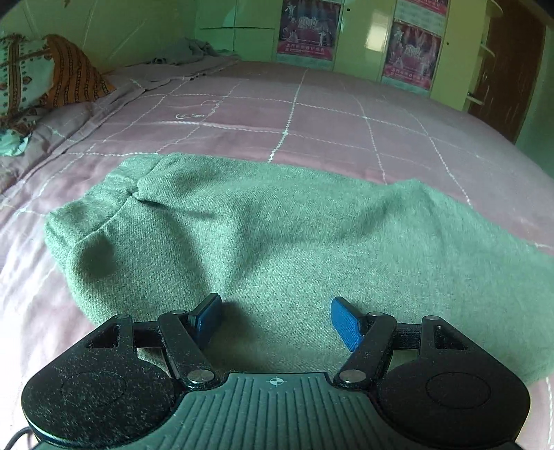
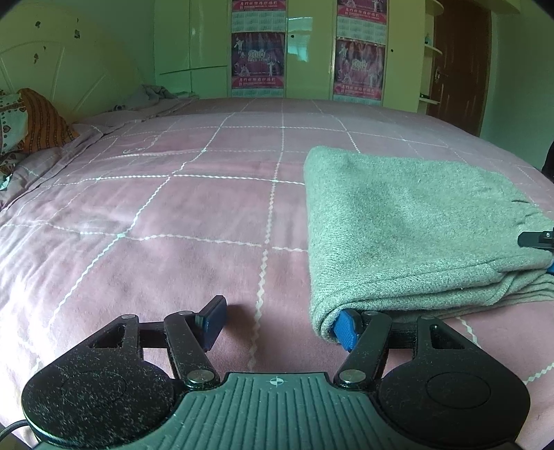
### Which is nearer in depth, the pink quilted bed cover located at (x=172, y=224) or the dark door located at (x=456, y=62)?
The pink quilted bed cover.

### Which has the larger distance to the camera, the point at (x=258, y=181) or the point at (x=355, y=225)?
The point at (x=258, y=181).

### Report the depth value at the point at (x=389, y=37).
~147.6 cm.

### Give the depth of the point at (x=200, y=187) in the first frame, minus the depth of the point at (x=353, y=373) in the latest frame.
13.8 cm.

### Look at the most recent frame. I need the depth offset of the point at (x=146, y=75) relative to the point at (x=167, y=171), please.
~119.2 cm.

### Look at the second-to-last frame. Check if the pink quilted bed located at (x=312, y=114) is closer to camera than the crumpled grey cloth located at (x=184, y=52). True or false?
True.

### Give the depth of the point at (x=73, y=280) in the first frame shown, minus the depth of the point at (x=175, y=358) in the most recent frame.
5.1 cm.

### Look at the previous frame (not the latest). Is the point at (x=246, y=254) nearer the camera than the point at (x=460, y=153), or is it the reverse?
The point at (x=246, y=254).

